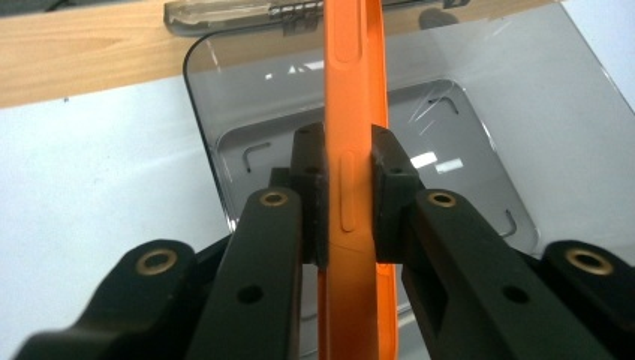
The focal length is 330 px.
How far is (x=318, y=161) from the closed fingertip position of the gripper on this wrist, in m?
0.017

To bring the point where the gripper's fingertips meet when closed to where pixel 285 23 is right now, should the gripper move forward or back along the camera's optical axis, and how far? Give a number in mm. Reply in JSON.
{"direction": "forward", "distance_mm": 59}

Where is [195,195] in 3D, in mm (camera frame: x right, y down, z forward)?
(-85, 11, 226)

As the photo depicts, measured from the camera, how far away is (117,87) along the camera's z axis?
240 mm

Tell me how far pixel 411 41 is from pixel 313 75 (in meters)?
0.104

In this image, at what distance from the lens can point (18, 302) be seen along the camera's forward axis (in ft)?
0.622

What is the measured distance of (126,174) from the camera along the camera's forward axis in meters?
0.222

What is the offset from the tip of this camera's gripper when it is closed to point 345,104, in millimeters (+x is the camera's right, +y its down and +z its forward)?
(4, -18, -11)

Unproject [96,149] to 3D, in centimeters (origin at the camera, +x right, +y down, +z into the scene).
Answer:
(-15.3, -2.1, 22.4)

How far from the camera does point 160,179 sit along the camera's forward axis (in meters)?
0.226

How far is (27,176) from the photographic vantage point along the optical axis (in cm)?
21.1

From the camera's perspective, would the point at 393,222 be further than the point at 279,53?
No

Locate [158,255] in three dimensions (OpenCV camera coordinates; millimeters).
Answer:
(-32, 15, 65)

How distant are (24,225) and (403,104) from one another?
0.283m

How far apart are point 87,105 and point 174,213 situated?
103 millimetres

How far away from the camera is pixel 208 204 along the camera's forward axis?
0.226 m

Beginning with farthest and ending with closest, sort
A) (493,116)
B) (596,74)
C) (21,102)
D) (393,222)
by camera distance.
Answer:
(493,116) → (21,102) → (596,74) → (393,222)

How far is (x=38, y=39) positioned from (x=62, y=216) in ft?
0.522

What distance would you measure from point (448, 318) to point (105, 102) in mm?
263

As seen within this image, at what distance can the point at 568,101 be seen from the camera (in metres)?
0.228

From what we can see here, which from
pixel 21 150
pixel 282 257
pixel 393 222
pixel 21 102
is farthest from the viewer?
pixel 21 102

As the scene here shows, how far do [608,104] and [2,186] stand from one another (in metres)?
0.378

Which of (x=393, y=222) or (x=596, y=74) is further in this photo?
(x=596, y=74)

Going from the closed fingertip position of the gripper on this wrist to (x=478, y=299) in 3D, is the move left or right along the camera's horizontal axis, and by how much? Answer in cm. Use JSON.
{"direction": "right", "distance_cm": 2.1}

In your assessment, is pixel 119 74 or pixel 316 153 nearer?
pixel 316 153

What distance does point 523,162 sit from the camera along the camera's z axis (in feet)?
0.918

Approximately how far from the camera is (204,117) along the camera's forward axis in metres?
0.244
